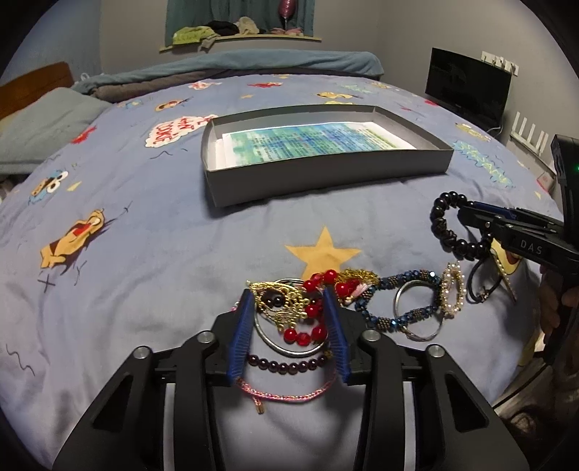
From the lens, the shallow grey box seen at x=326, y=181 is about 19.6 cm away.
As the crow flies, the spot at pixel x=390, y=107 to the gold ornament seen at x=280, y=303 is 62.4 cm.
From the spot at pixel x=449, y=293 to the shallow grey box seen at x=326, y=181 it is 14.4 cm.
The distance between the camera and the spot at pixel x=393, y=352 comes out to 6.5 cm.
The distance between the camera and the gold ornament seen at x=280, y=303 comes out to 13.1 cm.
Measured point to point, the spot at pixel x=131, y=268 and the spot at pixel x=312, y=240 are 13.6 cm apart.
